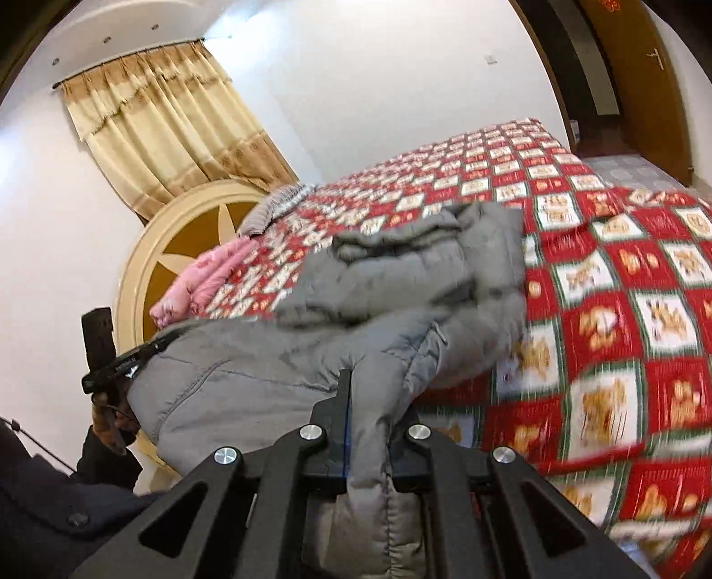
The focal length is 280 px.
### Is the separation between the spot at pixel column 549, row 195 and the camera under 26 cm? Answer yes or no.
No.

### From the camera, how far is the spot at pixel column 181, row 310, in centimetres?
Roughly 102.3 cm from the viewpoint.

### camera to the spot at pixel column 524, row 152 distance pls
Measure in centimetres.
Depth: 68.4 cm.

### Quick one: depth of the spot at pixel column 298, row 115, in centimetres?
The camera is 239.2 cm from the spot at pixel column 298, row 115.

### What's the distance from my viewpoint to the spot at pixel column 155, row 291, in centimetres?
That's 132.3 cm.

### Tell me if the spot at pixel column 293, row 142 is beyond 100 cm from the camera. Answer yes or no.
Yes.

